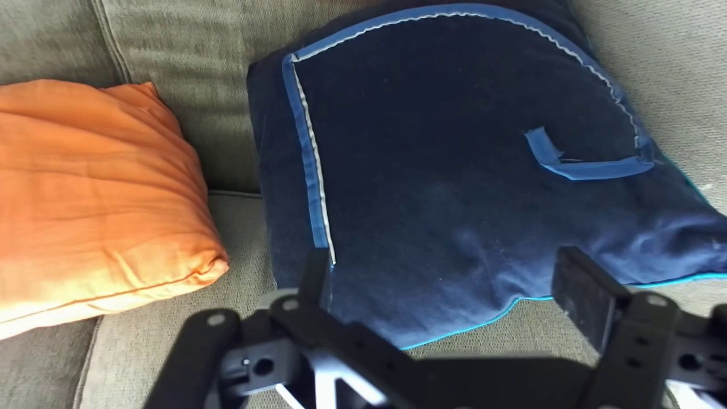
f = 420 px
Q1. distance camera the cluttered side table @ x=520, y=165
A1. Not visible

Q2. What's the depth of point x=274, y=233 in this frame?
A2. 43.6 cm

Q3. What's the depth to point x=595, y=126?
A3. 34.5 cm

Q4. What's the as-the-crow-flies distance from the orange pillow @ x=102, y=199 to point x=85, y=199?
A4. 1.6 cm

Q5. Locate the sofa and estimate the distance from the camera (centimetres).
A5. x=142, y=335, 51.3 cm

